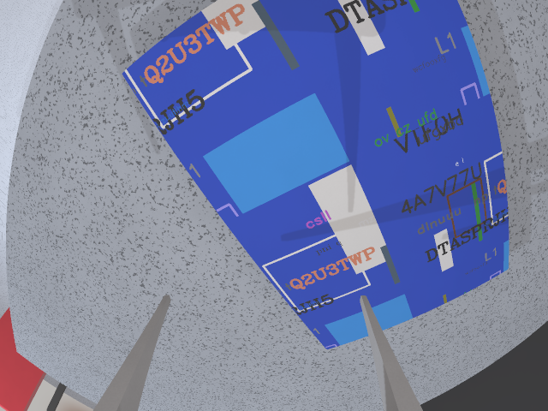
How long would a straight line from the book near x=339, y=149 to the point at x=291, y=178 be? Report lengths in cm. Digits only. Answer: 2.9
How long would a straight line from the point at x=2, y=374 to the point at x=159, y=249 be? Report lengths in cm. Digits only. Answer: 132.0
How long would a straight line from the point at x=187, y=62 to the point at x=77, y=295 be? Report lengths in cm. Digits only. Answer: 27.0
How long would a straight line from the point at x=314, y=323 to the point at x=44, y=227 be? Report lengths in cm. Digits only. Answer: 25.5
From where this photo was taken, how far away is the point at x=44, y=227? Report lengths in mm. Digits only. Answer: 205
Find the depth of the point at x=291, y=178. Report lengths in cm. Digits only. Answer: 14.8
